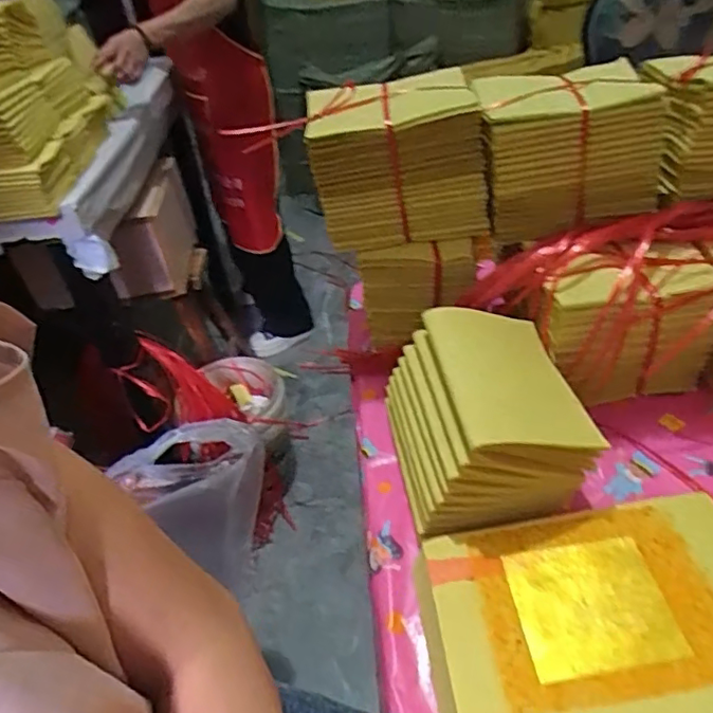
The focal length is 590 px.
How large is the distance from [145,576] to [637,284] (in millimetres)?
441

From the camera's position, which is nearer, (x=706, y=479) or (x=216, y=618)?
(x=216, y=618)

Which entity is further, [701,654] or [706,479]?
[706,479]

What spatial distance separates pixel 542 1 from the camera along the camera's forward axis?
2123mm

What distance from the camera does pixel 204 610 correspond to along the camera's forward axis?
317 mm

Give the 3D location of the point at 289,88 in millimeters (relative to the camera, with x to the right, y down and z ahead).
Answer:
(-285, -1150, 2520)

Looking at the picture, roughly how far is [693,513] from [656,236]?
255mm

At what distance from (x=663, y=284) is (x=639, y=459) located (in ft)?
0.524

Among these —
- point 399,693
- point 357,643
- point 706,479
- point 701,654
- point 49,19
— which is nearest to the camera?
point 701,654

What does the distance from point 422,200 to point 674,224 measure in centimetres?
23.9

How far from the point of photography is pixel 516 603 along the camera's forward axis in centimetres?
41.2

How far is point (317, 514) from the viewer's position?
143.6cm

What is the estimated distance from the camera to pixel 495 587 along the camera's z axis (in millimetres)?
423

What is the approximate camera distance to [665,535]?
0.433 metres

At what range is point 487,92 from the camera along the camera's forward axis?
0.572m

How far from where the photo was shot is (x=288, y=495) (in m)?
1.490

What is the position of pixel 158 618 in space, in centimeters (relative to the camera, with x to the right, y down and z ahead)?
(-9.5, 12.6, 29.5)

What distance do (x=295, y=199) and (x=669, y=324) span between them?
2.191m

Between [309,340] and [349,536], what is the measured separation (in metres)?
0.708

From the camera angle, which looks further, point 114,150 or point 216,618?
point 114,150

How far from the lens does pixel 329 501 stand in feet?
4.756

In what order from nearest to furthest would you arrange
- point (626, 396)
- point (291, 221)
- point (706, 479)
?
point (706, 479) < point (626, 396) < point (291, 221)

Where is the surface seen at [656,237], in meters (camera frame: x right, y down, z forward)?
(0.284, -0.113, 0.543)
